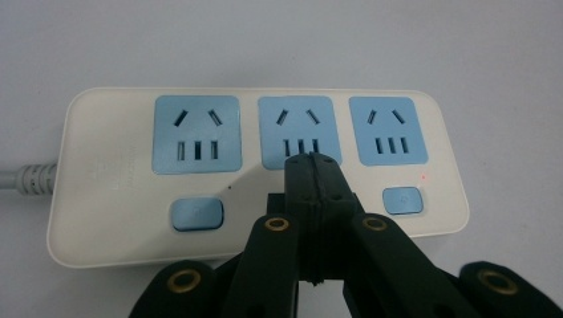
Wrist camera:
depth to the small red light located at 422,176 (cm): 12.9
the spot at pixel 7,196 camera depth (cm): 12.6
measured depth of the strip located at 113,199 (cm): 10.4
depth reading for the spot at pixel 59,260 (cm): 9.6
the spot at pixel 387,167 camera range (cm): 12.7
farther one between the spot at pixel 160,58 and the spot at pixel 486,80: spot at pixel 486,80
